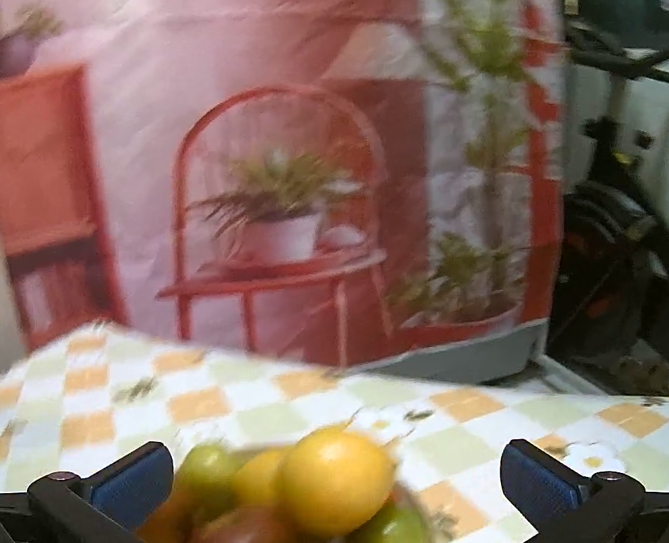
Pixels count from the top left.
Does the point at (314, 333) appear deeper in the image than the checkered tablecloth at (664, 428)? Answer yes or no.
Yes.
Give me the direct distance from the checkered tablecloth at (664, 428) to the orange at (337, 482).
32.3 cm.
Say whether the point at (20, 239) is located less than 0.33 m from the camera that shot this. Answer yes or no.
No.
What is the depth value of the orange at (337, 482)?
22.5 cm.
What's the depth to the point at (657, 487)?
29.2 cm.
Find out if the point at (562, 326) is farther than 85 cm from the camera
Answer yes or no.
Yes.
